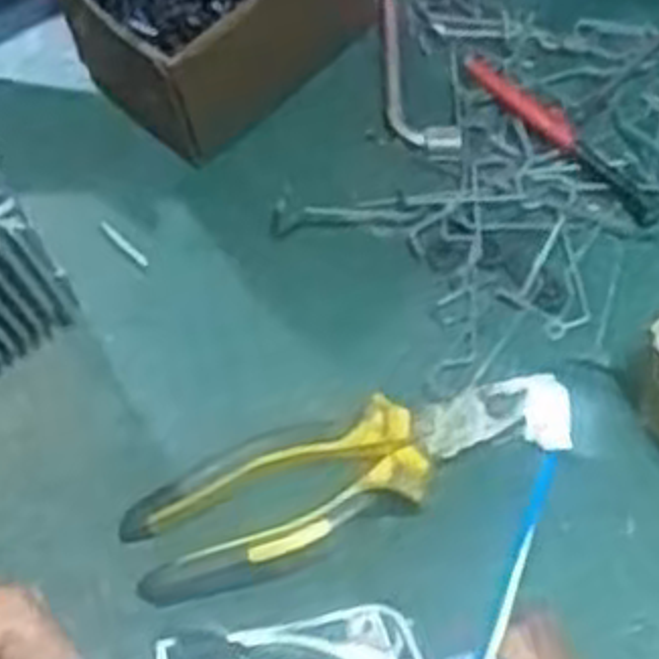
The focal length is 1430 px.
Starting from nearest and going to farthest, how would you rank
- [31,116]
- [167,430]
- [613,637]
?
[613,637] < [167,430] < [31,116]

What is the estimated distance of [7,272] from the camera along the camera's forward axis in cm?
62.3

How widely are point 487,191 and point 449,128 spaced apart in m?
0.04

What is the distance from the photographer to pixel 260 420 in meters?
0.69

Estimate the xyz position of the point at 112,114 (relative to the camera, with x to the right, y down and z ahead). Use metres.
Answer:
(-0.114, -0.114, 0.763)

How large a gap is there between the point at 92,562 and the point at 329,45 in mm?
291

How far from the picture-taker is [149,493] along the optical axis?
0.68 meters

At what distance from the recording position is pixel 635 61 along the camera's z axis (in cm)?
73.8

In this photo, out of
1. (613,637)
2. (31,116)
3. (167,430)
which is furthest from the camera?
(31,116)

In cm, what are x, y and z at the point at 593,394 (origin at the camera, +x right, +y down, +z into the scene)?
(12.3, 3.1, 66.3)

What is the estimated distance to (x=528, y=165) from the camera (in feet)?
2.35

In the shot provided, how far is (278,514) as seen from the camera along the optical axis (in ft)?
2.16

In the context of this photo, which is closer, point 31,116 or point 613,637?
point 613,637

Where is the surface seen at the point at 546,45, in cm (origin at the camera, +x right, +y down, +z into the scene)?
(11.4, -15.0, 74.0)

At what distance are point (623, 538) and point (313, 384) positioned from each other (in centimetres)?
16.3

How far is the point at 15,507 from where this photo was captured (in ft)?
2.25

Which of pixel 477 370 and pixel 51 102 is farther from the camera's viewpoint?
pixel 51 102

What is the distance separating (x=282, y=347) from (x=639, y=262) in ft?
0.59

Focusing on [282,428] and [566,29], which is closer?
[282,428]

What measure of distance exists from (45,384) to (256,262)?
0.383 ft

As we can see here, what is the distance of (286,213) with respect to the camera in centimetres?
72.8

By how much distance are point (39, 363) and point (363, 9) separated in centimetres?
24.6

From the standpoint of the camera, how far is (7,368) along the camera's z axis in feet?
2.34
